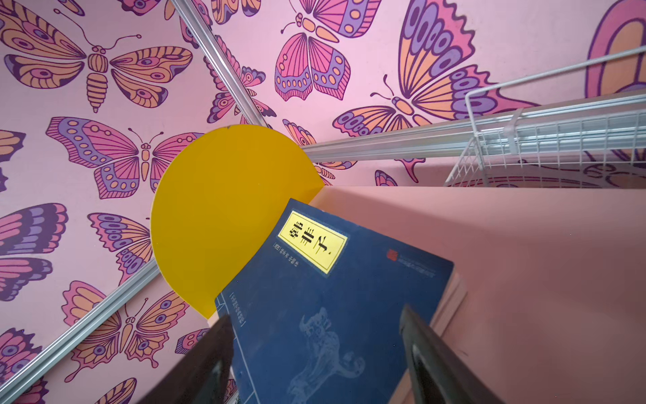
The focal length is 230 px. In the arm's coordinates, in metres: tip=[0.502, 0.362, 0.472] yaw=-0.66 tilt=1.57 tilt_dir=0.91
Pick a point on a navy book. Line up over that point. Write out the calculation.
Navy book: at (315, 300)
Spot straight below the gripper: (357, 379)
Gap right in the image ≈ -0.021 m
Gap up in the image ≈ 0.050 m
Image right, in the arm's axes = (cos(yaw), sin(yaw)) = (cos(-0.66), sin(-0.66)) = (0.790, -0.613)
Image up, in the arm's axes = (-sin(yaw), cos(yaw)) = (0.613, 0.790)
Move = gap right · image right + gap up · image up = -0.021 · (0.790, -0.613) + 0.050 · (0.613, 0.790) = (0.014, 0.052) m
New position = tip + move = (0.502, 0.362) + (0.014, 0.052) = (0.516, 0.414) m
Length of the move = √(0.014² + 0.052²) = 0.054 m
Lined up already (within 0.02 m)? 0.054 ≥ 0.02, so no
